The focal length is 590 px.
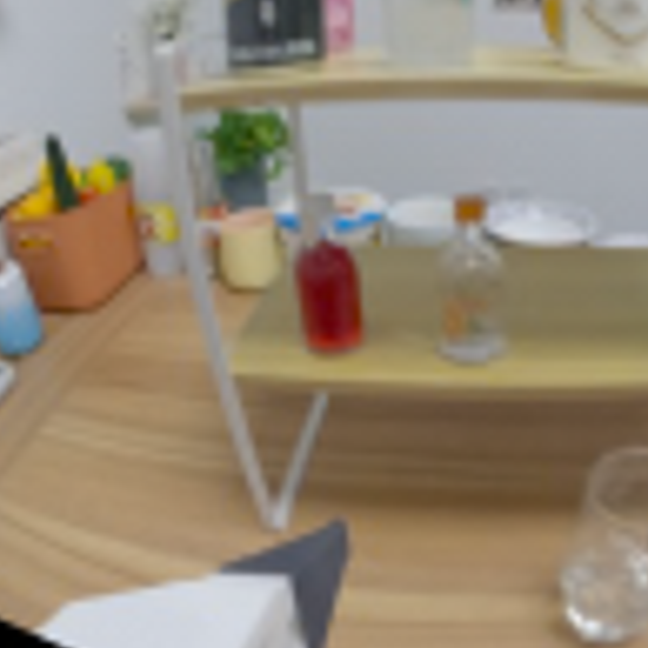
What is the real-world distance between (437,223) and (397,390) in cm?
45.1

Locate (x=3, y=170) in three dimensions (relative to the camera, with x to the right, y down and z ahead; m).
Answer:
(-0.517, -0.208, 0.781)

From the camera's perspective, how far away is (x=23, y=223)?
2.411ft

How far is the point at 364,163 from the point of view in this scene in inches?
84.63

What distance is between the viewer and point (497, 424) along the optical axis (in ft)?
1.71

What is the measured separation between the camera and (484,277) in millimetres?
311

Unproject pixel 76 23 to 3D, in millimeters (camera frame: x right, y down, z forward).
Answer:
(-620, -641, 1127)

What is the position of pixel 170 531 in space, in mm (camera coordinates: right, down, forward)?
(-137, 173, 458)

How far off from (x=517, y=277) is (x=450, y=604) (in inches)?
9.85

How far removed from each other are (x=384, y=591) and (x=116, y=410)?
0.36 meters

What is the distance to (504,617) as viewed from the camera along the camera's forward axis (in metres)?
0.35

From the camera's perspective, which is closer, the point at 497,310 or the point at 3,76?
the point at 497,310

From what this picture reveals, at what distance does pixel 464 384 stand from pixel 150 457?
0.34 metres

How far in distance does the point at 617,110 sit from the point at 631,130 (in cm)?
9.3

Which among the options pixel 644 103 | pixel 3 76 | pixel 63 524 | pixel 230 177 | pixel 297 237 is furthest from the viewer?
pixel 230 177

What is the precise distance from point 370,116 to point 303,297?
186.2 cm

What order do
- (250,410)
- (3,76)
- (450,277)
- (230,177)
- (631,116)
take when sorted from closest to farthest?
(450,277)
(250,410)
(3,76)
(230,177)
(631,116)

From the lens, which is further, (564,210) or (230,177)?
(230,177)

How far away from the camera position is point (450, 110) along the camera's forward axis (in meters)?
1.96

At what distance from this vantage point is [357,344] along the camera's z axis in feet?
1.22

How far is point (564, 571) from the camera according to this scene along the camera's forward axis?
302 millimetres

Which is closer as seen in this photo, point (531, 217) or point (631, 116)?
point (531, 217)

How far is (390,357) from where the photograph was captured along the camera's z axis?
0.36m
